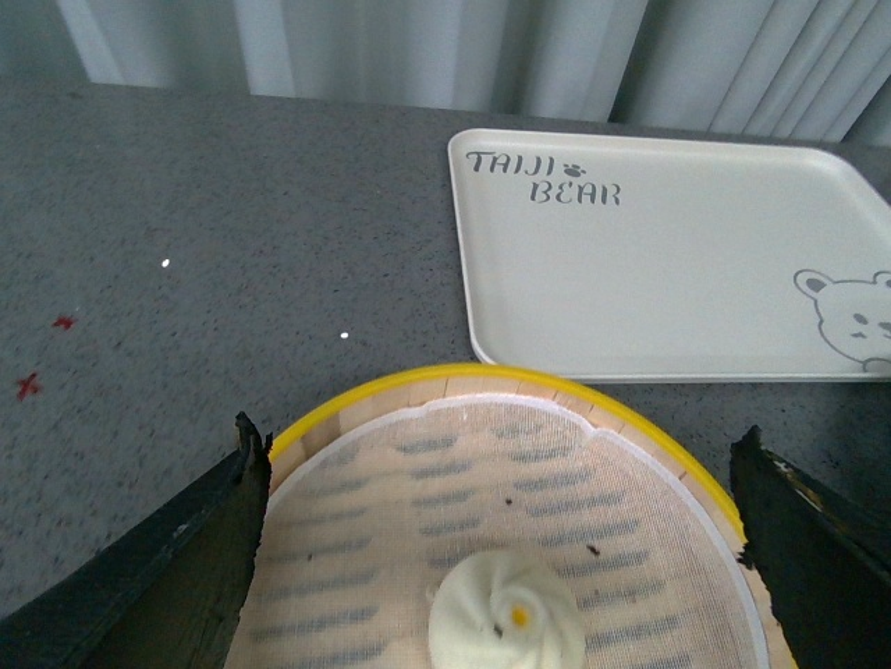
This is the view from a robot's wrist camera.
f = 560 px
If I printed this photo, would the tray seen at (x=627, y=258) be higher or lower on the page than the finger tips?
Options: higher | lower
higher
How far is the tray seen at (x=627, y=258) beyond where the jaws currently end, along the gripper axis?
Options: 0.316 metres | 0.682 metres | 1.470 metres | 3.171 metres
0.316 metres
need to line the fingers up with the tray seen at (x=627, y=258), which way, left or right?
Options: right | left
right
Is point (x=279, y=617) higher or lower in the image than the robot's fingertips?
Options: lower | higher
lower
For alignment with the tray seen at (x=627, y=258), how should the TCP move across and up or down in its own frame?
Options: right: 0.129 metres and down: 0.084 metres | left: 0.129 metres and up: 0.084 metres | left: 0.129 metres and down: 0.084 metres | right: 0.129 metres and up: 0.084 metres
right: 0.129 metres and down: 0.084 metres
